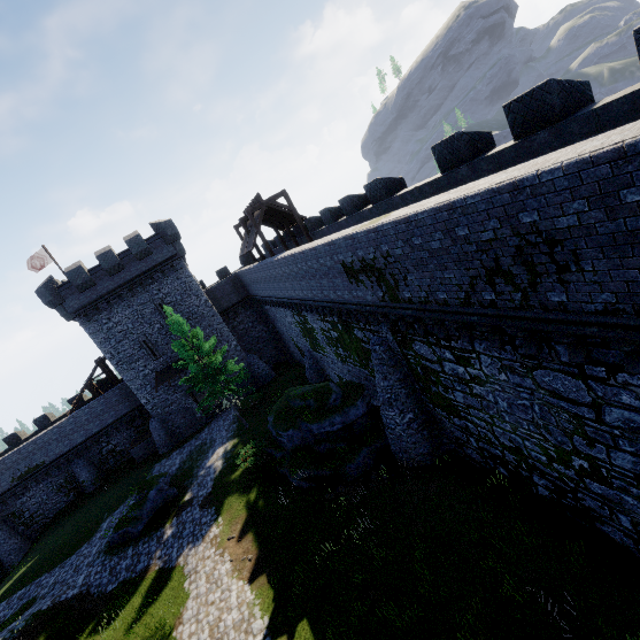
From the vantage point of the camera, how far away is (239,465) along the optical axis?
23079 mm

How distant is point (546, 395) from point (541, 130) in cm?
650

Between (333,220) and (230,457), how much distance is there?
1709cm

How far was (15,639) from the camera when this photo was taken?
1629 centimetres

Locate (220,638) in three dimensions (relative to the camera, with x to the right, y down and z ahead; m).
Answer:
(-3.65, 11.60, 12.78)

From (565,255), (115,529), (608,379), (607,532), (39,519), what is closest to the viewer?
(565,255)

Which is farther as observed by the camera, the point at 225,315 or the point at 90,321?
the point at 225,315

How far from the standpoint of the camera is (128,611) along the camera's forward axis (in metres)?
16.3

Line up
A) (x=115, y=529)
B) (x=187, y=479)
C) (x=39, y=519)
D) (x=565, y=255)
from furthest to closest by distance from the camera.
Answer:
1. (x=39, y=519)
2. (x=187, y=479)
3. (x=115, y=529)
4. (x=565, y=255)

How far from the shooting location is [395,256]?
10.0 meters

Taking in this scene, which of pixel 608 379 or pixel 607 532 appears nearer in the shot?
pixel 608 379

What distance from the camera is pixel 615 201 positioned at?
4.88 metres

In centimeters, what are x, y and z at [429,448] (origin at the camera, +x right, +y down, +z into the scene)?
(464, 551, 1550)

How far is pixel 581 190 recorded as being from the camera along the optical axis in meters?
5.14

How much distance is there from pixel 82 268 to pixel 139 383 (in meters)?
10.5

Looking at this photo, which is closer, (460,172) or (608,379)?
(608,379)

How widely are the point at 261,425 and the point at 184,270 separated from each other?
50.6ft

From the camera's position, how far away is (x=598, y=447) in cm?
826

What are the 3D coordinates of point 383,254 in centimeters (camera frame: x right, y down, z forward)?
(178, -183, 1052)

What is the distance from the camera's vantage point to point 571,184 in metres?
5.22

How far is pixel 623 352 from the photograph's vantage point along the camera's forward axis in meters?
6.34

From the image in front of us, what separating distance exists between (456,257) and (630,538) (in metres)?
8.36

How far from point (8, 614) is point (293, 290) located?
25978 millimetres
